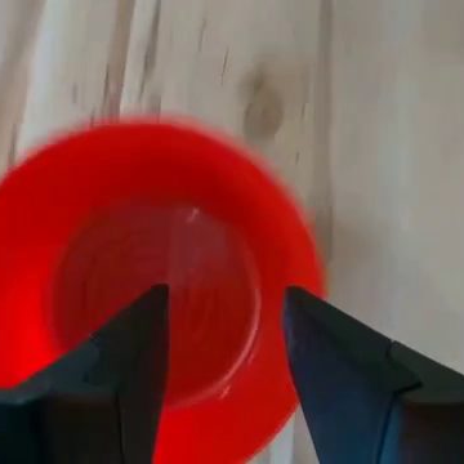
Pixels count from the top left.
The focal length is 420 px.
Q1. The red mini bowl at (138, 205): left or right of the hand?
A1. Hmm, left.

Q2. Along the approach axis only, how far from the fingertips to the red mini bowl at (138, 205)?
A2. Close to 2.8 inches.

